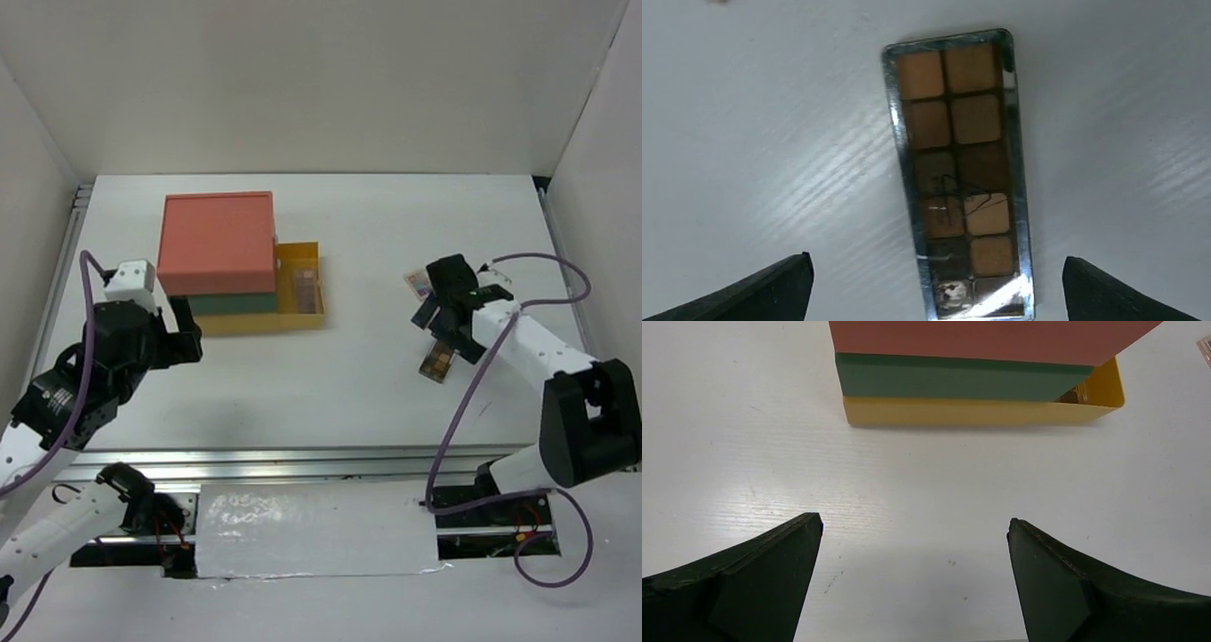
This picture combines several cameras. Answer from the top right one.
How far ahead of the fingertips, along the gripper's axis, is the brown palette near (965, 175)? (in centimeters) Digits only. 5.5
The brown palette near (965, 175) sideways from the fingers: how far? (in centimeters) 1.1 to the right
